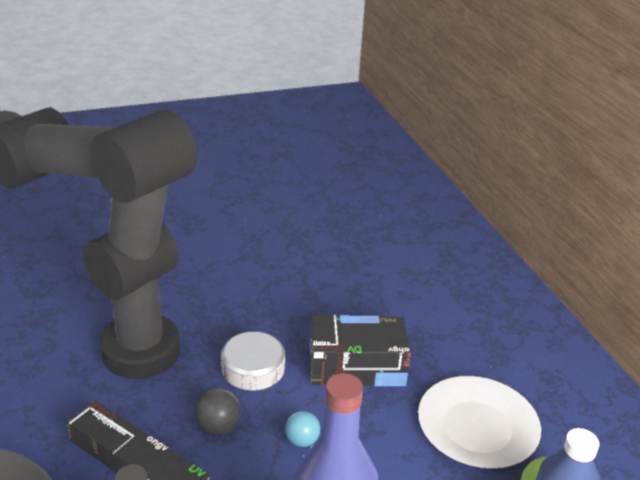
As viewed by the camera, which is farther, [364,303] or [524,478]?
[364,303]

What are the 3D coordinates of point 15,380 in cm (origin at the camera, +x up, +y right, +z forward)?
(-18.5, -40.1, 107.9)

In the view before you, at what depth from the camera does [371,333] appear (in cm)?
109.6

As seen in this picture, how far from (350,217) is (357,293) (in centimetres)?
21.3

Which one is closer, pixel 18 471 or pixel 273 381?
pixel 18 471

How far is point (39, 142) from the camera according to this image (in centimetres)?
98.2

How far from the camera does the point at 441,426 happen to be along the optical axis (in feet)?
3.413

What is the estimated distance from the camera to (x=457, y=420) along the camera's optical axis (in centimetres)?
105.3

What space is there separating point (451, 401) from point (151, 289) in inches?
16.41

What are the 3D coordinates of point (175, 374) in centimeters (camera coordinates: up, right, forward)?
(-18.1, -19.5, 110.2)

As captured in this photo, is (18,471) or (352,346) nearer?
(18,471)

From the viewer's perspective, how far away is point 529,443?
39.90 inches

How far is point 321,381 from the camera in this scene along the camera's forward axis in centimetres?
109.3

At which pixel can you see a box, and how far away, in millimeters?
[359, 349], 1070 millimeters

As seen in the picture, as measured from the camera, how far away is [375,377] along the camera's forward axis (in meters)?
1.092

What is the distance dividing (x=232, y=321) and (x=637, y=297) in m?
0.565

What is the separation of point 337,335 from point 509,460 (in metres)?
0.268

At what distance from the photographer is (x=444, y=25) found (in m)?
1.489

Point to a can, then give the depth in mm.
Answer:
(253,361), 1080 mm
